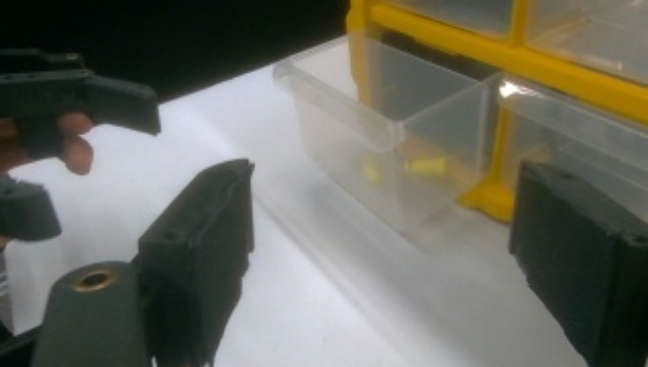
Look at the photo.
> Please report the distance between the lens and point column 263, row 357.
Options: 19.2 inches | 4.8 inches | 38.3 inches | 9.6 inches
9.6 inches
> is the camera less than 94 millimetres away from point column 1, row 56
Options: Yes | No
No
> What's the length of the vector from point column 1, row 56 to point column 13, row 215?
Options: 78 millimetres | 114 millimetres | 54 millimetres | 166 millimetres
114 millimetres
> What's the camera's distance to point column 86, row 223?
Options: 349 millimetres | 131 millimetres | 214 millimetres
349 millimetres
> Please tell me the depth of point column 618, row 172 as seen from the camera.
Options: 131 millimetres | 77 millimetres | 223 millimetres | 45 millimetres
223 millimetres
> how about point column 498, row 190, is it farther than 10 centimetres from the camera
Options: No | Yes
Yes
